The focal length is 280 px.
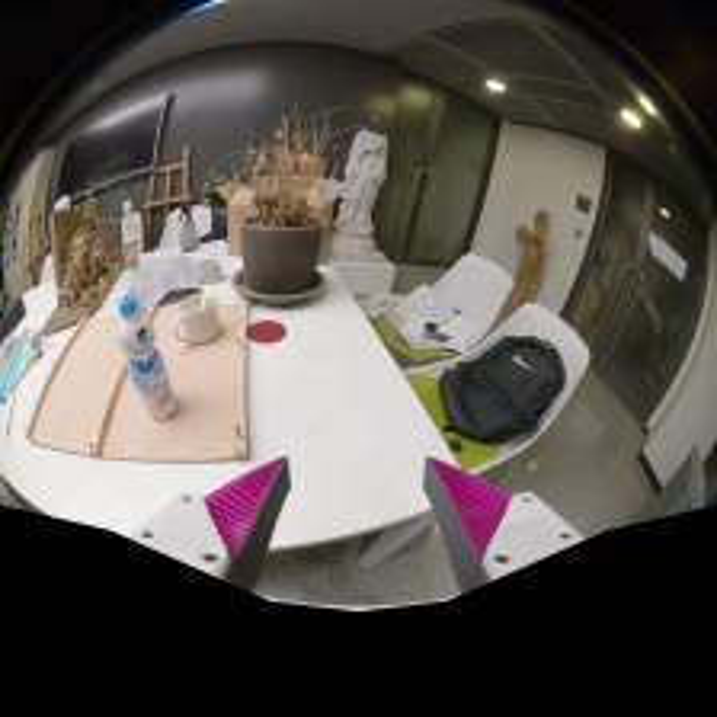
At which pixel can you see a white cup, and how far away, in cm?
(200, 318), 49.4 cm

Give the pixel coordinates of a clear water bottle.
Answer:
(145, 363)

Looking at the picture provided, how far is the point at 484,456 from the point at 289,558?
2.943 feet

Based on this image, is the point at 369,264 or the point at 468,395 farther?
the point at 369,264

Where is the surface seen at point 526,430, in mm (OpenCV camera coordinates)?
(557, 247, 794)

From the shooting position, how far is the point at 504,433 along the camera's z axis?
0.803m

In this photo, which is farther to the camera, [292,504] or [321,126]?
[321,126]

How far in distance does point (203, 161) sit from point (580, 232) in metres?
4.066

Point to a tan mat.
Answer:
(136, 398)

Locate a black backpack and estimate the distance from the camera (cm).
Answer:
(504,392), 82.4 cm

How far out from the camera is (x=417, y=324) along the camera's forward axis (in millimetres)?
1309

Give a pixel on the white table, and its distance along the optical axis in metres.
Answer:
(305,401), 0.469 metres

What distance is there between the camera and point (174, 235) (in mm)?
1579

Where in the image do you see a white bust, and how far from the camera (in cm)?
[363, 200], 212.4 cm

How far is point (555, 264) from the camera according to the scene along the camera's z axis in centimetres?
271.5

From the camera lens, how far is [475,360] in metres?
1.009

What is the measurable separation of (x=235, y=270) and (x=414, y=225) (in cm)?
310.7

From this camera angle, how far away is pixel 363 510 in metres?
0.331

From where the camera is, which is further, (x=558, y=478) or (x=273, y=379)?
(x=558, y=478)

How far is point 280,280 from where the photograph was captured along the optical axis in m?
0.676

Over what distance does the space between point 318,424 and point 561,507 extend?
67.09 inches

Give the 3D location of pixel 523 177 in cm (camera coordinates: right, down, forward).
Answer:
(226.7, -249.3, 274.7)

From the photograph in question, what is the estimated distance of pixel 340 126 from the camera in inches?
79.73
